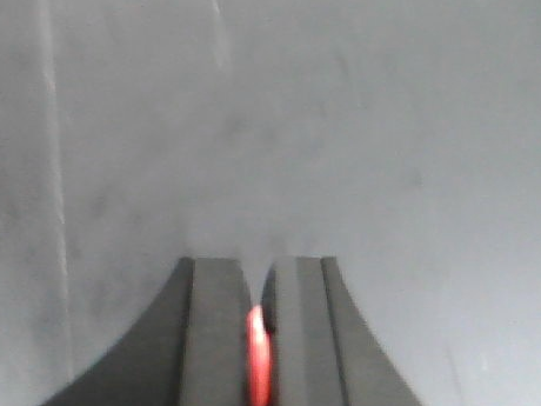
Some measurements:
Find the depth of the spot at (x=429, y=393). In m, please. 0.200 m
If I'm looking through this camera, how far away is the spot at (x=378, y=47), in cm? 23.2 cm
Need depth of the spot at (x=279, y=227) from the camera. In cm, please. 21.5 cm
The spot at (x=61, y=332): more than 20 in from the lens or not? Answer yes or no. no
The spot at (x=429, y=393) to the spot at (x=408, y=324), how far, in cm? 2.2 cm
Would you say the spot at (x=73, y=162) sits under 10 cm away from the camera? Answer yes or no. no
